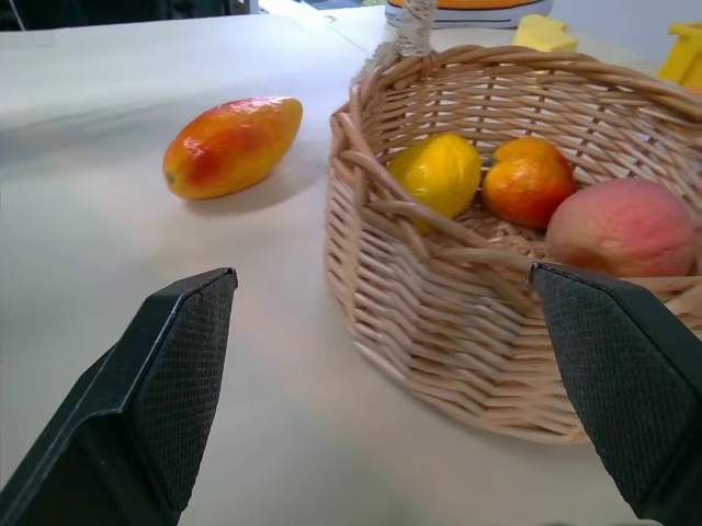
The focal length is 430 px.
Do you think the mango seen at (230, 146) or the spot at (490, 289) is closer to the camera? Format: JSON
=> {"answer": "spot at (490, 289)"}
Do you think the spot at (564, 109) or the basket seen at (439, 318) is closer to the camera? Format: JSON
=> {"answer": "basket seen at (439, 318)"}
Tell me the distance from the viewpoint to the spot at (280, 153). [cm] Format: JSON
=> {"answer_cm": 31.5}
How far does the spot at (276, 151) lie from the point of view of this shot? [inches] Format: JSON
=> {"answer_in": 12.2}
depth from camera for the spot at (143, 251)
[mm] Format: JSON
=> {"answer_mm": 264}
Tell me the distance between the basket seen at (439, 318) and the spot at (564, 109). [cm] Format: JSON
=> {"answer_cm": 18.7}
